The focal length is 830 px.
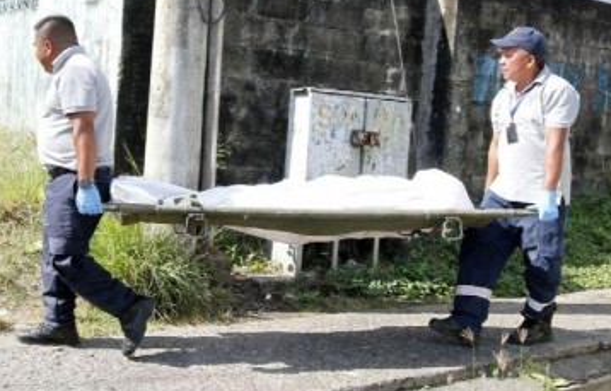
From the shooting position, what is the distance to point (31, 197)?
5332mm

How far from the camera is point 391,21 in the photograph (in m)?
6.55

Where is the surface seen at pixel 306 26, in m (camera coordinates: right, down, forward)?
(0.00, -1.24, 6.05)

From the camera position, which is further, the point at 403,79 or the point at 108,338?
the point at 403,79

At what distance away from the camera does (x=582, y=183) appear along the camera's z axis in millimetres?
8177

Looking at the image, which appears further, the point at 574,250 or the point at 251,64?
the point at 574,250

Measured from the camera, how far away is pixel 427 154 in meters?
6.70

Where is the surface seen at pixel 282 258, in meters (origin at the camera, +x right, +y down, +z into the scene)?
(-0.15, 0.41, 5.46)

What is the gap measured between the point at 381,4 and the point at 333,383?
362 centimetres

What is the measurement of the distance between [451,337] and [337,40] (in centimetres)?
269

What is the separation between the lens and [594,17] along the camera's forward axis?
8.05 meters

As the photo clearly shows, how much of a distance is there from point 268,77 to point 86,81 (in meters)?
2.43

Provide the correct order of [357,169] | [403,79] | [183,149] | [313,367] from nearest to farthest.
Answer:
[313,367], [183,149], [357,169], [403,79]

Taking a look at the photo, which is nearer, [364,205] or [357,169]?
[364,205]

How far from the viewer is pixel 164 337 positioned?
415 cm

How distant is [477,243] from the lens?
173 inches

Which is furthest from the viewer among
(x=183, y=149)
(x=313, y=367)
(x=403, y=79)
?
(x=403, y=79)

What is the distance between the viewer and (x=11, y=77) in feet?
27.3

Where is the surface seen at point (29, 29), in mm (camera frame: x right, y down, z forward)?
(-2708, -1628, 7901)

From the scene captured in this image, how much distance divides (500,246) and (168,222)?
1.77m

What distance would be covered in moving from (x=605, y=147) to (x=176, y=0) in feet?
17.1

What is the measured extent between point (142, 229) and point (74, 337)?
33.0 inches

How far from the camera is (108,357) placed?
3773mm
